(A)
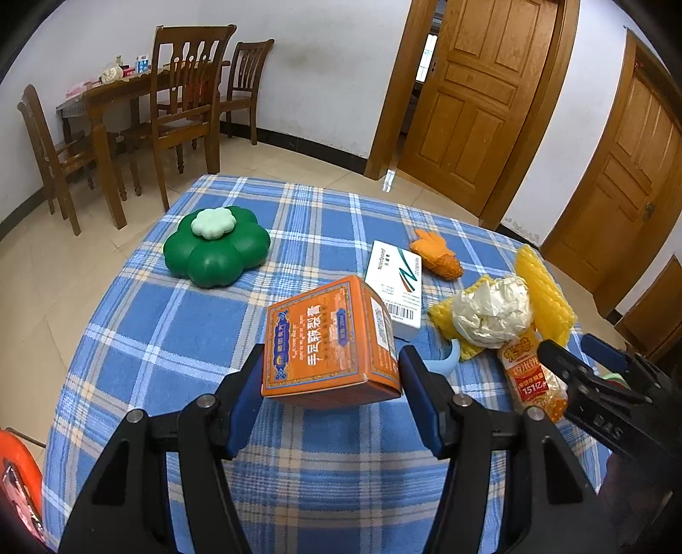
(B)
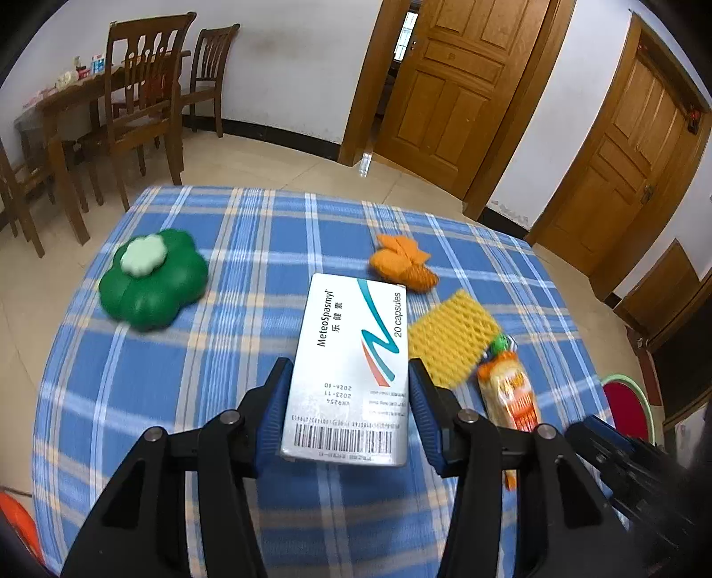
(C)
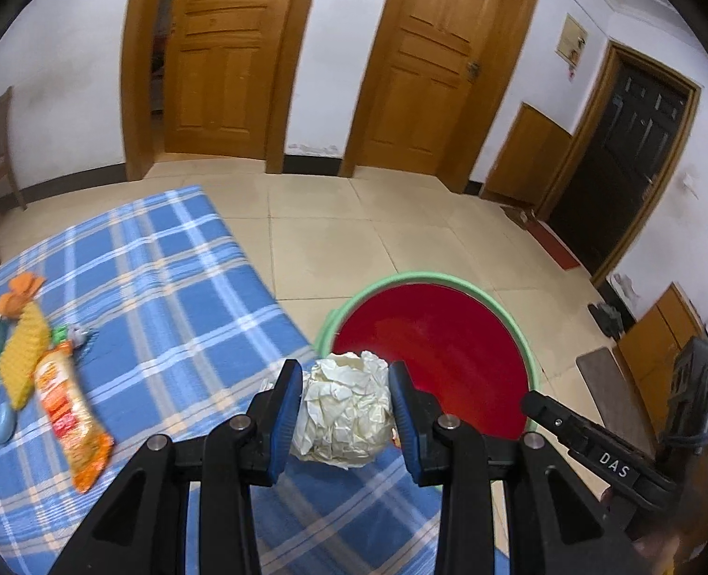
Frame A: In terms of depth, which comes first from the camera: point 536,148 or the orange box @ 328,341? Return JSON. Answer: {"estimate": "orange box @ 328,341"}
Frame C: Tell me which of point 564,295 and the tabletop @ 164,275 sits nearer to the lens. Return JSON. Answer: {"estimate": "tabletop @ 164,275"}
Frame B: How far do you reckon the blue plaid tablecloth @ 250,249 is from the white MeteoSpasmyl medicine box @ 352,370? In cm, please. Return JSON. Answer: {"estimate_cm": 16.6}
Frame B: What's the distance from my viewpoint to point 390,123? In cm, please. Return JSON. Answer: {"estimate_cm": 171.2}
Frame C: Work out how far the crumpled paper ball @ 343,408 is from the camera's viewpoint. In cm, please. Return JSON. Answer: {"estimate_cm": 10.2}
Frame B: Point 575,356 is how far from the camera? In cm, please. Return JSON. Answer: {"estimate_cm": 24.0}
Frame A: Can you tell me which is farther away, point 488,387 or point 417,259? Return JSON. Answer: {"estimate": "point 417,259"}
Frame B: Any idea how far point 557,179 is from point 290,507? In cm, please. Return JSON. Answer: {"estimate_cm": 184.7}
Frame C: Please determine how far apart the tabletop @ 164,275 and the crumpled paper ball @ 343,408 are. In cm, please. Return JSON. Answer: {"estimate_cm": 21.5}
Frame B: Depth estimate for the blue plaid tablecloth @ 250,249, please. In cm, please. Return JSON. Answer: {"estimate_cm": 23.0}
